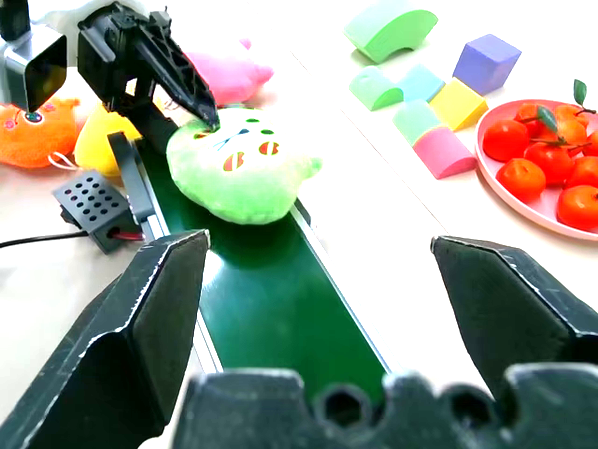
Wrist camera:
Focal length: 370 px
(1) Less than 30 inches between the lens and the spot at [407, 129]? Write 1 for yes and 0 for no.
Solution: 1
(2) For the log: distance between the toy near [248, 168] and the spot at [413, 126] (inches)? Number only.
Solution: 9.7
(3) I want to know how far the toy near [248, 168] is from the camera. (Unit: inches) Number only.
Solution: 9.2
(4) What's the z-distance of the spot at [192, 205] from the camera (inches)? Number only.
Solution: 10.7
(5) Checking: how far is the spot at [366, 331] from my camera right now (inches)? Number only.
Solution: 8.9
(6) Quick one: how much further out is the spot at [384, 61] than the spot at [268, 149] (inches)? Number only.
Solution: 10.5
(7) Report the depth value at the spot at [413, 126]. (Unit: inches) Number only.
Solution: 16.0
